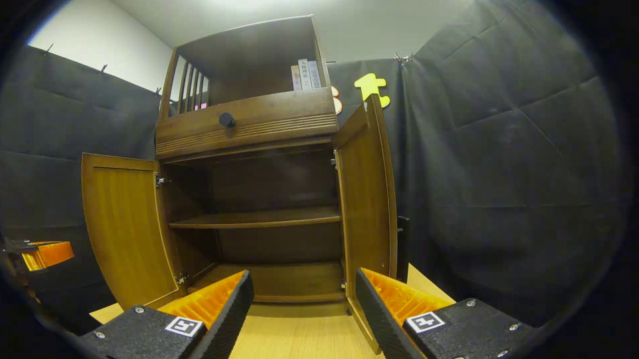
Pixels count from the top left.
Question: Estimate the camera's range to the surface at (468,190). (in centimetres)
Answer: It's 69.7 centimetres away.

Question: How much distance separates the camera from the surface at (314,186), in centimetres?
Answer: 89.1 centimetres, roughly.

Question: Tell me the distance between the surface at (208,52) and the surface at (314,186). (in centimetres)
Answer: Somewhere around 81.8 centimetres.

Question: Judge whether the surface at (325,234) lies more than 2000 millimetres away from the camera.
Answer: No.

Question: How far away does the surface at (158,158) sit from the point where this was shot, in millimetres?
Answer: Around 516 millimetres.

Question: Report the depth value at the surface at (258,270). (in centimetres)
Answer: Looks like 78.8 centimetres.

